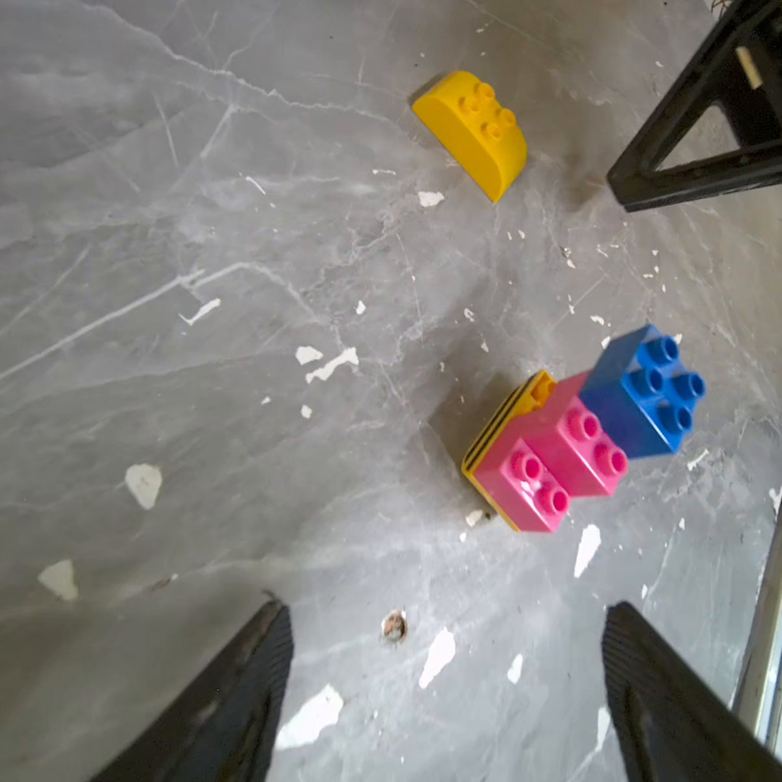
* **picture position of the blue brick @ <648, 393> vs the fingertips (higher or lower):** Higher.
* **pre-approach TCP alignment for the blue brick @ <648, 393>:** Right 0.066 m; up 0.021 m.
